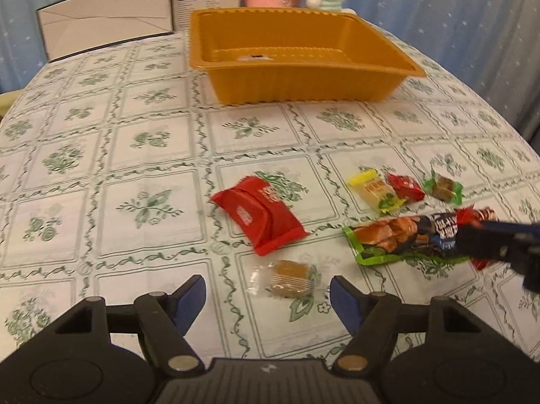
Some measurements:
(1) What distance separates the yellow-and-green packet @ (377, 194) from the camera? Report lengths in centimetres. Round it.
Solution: 22 cm
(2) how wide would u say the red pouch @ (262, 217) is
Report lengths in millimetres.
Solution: 32 mm
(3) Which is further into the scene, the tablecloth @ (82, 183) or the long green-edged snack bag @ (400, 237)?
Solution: The tablecloth
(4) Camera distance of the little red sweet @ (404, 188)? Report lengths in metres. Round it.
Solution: 0.22 m
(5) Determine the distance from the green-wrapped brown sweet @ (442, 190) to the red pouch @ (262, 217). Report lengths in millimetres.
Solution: 170 mm
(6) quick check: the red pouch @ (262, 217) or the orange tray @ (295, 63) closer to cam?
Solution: The red pouch
